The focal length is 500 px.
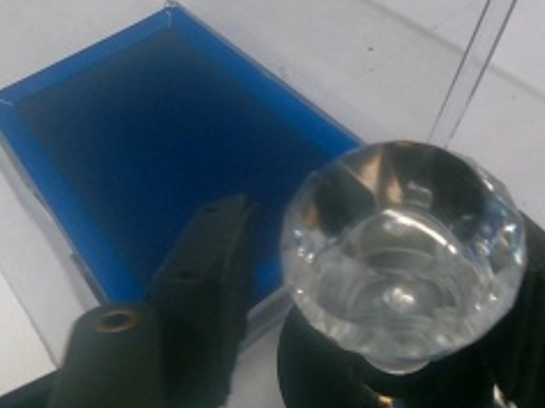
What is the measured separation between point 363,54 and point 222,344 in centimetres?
16.0

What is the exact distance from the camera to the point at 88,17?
24.8cm

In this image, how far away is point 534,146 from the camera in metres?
0.162

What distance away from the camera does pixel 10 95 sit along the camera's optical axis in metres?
0.192

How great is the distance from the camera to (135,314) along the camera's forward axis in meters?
0.072

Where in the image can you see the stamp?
(402,326)

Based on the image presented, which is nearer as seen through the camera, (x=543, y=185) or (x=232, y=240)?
(x=232, y=240)

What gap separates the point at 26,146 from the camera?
0.175 metres

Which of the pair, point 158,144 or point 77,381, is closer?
point 77,381

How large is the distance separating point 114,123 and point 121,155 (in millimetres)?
16

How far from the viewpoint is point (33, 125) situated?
0.594 feet

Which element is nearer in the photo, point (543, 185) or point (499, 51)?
point (543, 185)

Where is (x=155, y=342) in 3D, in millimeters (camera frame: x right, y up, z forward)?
(-15, -18, 66)

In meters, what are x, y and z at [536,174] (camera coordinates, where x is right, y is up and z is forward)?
(0.085, 0.010, 0.155)

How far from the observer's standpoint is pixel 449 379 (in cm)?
9.0

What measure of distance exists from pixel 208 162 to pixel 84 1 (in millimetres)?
151

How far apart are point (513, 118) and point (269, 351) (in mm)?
117

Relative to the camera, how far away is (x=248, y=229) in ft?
0.308
